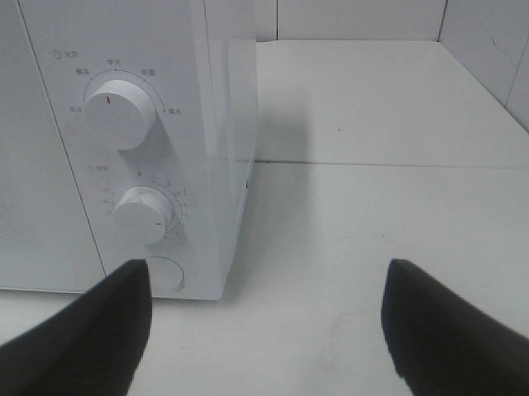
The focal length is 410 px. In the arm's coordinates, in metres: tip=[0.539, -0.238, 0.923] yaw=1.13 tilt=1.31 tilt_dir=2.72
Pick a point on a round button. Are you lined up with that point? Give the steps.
Round button: at (120, 111)
Going straight down, the gripper lands: below the image
Gap right in the image ~ -0.081 m
Gap up in the image ~ 0.133 m
Image right, in the arm's axes = (cos(yaw), sin(yaw)) = (cos(1.13), sin(1.13)) = (0.427, 0.904)
Image up, in the arm's axes = (-sin(yaw), cos(yaw)) = (-0.904, 0.427)
Move = gap right * image right + gap up * image up = -0.081 * (0.427, 0.904) + 0.133 * (-0.904, 0.427) = (-0.155, -0.016) m
Goal = tip + move = (0.539, -0.238) + (-0.155, -0.016) = (0.384, -0.254) m
Length of the move = sqrt((-0.155)**2 + (-0.016)**2) = 0.156 m
Lined up (within 0.02 m)? 0.156 >= 0.02, so no
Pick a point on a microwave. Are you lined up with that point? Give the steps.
Microwave: at (129, 95)
Going straight down, the gripper lands: below the image
Gap right in the image ~ -0.074 m
Gap up in the image ~ 0.136 m
Image right, in the arm's axes = (cos(yaw), sin(yaw)) = (cos(1.13), sin(1.13)) = (0.427, 0.904)
Image up, in the arm's axes = (-sin(yaw), cos(yaw)) = (-0.904, 0.427)
Move = gap right * image right + gap up * image up = -0.074 * (0.427, 0.904) + 0.136 * (-0.904, 0.427) = (-0.155, -0.009) m
Goal = tip + move = (0.539, -0.238) + (-0.155, -0.009) = (0.384, -0.247) m
Length of the move = sqrt((-0.155)**2 + (-0.009)**2) = 0.155 m
Lined up (within 0.02 m)? 0.155 >= 0.02, so no
